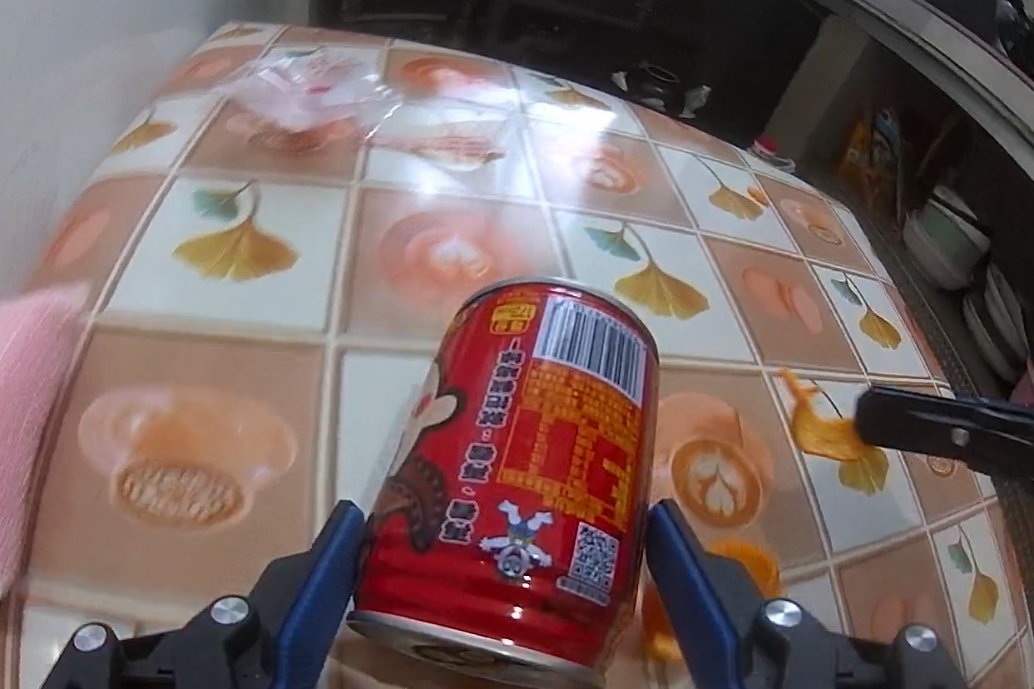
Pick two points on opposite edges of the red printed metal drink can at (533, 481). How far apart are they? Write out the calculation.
Actual size: about 5.8 cm
Edges: (401, 452), (646, 506)
Size in pixels = sqrt((646 - 401)^2 + (506 - 452)^2) = 251 px
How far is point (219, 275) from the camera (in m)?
0.176
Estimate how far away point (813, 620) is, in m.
0.068
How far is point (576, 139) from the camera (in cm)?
30.4
